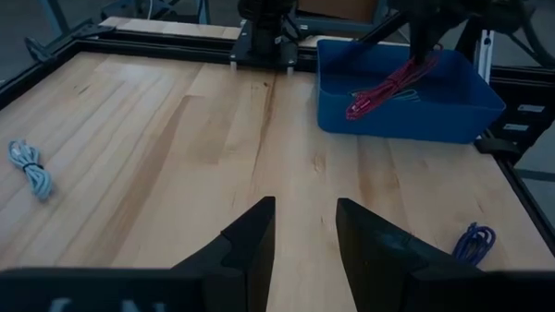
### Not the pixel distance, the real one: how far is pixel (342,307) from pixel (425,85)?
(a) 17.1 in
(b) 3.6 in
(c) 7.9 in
a

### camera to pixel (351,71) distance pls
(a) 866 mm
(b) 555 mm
b

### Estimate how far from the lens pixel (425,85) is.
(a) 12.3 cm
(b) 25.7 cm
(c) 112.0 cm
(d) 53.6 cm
d

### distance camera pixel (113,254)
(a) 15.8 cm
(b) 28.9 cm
b

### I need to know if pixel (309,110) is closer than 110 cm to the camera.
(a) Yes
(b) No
a

